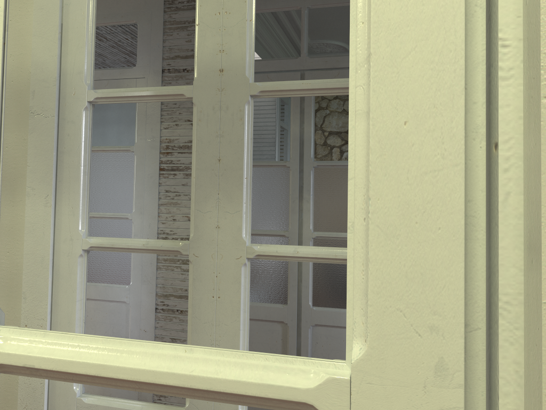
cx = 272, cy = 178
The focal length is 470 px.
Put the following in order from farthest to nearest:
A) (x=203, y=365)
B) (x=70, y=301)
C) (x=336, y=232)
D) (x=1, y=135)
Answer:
1. (x=336, y=232)
2. (x=70, y=301)
3. (x=1, y=135)
4. (x=203, y=365)

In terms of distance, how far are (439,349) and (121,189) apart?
296 centimetres

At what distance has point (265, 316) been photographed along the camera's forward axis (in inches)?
110

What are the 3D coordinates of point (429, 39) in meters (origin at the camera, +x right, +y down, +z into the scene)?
(0.11, -0.10, 0.34)

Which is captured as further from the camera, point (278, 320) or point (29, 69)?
point (278, 320)

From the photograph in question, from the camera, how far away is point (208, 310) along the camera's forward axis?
1276mm

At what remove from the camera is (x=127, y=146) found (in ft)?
10.1

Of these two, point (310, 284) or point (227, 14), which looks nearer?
point (227, 14)

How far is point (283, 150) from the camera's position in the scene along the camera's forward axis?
9.23 feet

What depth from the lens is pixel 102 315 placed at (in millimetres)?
3075

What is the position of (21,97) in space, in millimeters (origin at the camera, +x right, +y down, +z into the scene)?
(-778, -250, 1458)

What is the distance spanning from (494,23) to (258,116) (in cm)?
255

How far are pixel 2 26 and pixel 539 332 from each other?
0.51 metres

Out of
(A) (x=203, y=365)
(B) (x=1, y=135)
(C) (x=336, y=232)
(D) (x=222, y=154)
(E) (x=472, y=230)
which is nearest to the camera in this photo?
(E) (x=472, y=230)

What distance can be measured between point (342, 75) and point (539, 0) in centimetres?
251

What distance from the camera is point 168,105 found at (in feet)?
9.87

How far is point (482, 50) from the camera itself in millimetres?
351

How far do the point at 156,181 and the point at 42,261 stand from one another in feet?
5.31

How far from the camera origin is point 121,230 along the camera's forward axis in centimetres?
306

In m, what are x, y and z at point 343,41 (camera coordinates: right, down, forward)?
(0.41, -0.80, 2.76)

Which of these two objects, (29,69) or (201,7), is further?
(29,69)

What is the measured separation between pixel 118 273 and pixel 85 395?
5.71 ft

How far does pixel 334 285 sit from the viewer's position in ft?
8.87
